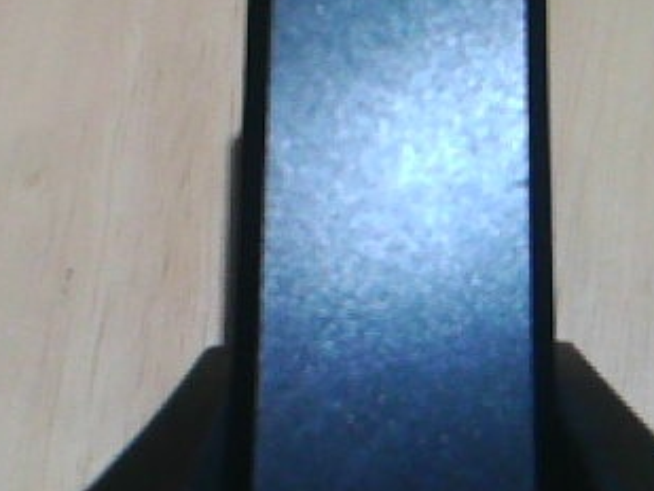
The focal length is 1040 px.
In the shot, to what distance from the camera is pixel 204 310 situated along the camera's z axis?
189 millimetres

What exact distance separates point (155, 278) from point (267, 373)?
0.101m

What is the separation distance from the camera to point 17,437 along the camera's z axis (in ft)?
0.604

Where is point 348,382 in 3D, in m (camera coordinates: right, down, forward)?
(0.002, 0.012, 0.093)

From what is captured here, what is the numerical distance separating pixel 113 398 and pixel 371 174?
10.1 centimetres

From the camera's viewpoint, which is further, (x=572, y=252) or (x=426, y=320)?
(x=572, y=252)

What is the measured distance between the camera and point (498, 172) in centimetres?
9.8

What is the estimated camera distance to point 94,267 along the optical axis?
0.195m

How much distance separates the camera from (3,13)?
21.9 centimetres

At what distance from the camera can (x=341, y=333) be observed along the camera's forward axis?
0.095m

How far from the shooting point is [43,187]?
202 mm

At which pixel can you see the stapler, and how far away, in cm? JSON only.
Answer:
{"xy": [398, 117], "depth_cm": 9.9}

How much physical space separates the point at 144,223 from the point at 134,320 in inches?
0.74

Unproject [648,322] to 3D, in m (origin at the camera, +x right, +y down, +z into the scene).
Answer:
(0.056, 0.014, 0.180)

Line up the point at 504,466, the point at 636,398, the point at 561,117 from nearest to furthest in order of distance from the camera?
the point at 504,466 < the point at 636,398 < the point at 561,117

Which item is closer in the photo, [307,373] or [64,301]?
[307,373]

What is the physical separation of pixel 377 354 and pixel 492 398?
1.2 centimetres

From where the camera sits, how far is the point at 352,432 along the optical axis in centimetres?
9.2
